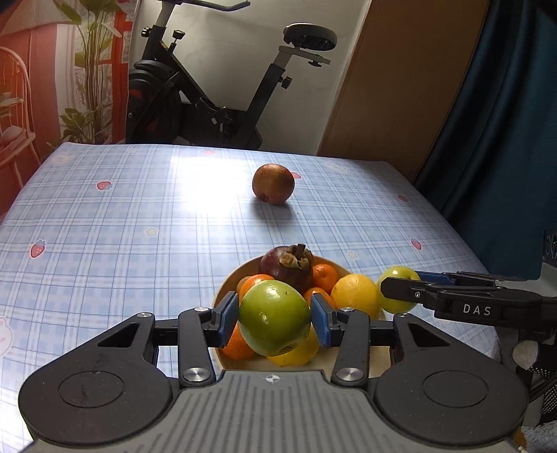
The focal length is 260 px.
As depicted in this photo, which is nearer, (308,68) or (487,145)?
(487,145)

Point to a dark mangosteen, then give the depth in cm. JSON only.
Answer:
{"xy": [287, 267], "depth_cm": 25.4}

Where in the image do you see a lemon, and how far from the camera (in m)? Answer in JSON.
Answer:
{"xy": [355, 294], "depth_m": 0.245}

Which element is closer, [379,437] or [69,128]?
[379,437]

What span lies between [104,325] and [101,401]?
0.228 metres

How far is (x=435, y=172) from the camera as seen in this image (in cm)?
68.3

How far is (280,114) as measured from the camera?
3.973 ft

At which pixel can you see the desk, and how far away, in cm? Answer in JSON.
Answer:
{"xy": [122, 227], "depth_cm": 31.0}

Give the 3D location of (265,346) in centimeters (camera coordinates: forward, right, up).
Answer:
(12.8, -0.7, -5.7)

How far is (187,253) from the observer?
31.1 cm

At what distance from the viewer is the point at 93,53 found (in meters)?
0.566

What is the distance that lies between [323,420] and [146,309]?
0.252 m

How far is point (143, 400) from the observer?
4.7cm

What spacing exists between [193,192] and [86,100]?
2.522 feet

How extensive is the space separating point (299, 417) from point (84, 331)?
10.42 inches

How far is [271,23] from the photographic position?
3.243ft

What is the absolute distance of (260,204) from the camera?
0.417 metres

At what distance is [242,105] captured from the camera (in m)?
1.312

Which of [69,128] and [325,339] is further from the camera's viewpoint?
[69,128]

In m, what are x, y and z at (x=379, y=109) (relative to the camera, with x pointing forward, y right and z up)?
(0.627, 0.285, 0.358)
